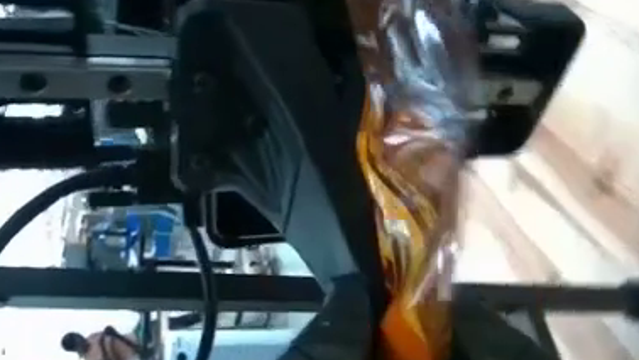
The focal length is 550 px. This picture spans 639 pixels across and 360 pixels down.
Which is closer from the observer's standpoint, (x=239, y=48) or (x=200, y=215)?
(x=239, y=48)

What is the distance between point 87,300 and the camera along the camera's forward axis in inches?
10.23

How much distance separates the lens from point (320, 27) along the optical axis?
0.16m

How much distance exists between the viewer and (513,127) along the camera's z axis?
0.20 m

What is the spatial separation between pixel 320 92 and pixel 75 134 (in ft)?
0.27

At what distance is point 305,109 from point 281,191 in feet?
0.07

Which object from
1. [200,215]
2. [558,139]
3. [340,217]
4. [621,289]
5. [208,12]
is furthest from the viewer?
[558,139]

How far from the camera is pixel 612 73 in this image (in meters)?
0.42

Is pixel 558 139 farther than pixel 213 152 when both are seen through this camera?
Yes

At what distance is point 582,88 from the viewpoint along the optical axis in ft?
1.47

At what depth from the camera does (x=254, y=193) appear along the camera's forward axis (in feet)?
0.49

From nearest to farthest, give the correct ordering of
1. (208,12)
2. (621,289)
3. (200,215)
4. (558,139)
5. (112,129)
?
(208,12)
(112,129)
(200,215)
(621,289)
(558,139)

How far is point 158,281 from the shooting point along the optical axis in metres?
0.28

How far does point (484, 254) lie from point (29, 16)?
495 mm

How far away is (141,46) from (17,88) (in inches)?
1.30

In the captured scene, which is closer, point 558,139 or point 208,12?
point 208,12

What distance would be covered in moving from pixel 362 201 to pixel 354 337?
0.138 ft

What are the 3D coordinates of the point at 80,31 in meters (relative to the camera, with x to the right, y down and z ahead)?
(-0.061, -0.038, 0.145)

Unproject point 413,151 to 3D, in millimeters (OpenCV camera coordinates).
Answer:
(15, -5, 88)

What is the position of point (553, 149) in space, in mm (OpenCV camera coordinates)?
(206, -27, 474)

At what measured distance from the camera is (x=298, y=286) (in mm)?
296

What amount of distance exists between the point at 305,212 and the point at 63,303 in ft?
0.60

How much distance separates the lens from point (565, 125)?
46.3cm
